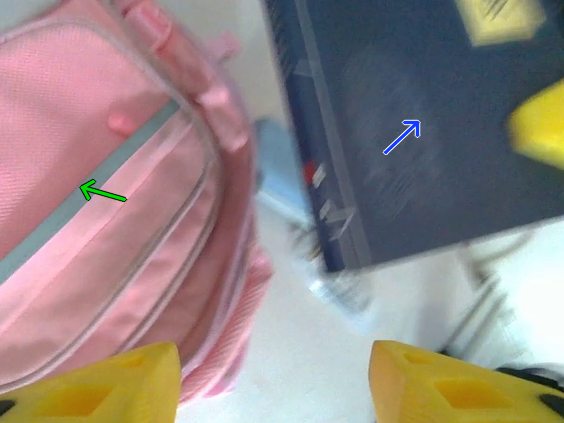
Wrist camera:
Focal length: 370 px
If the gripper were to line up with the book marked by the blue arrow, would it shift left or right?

Right.

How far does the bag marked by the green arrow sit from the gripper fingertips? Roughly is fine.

0.17 m.

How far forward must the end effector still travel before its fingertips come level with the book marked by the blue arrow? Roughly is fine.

0.06 m.

